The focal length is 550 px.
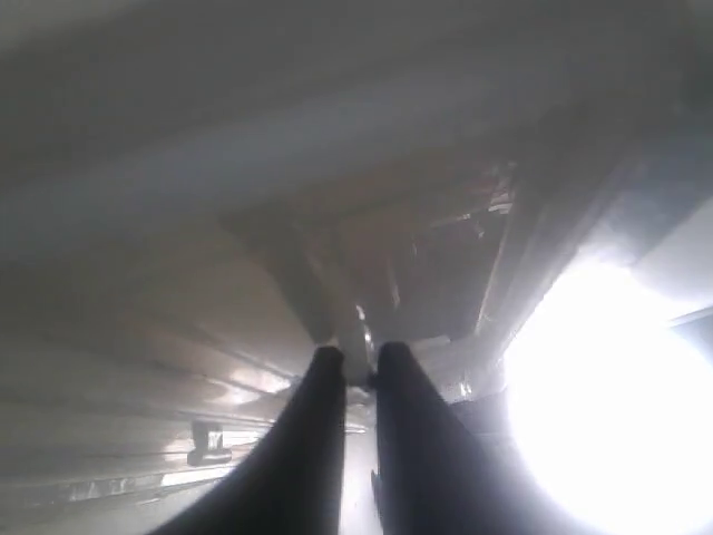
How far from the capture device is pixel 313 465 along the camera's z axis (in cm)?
7.3

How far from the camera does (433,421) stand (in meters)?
0.083

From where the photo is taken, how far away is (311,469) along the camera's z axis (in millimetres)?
72

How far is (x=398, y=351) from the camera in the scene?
10.7 centimetres

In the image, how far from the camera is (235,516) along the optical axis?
0.200ft

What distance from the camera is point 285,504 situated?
2.55 inches

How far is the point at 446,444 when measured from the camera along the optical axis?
0.253ft

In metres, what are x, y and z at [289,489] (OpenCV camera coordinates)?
(-0.008, 0.031, 0.068)

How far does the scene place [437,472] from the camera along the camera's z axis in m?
0.070

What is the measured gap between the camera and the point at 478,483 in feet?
0.220

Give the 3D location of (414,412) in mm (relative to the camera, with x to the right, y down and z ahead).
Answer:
(9, 27, 86)

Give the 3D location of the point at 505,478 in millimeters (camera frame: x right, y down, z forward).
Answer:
(18, 29, 68)
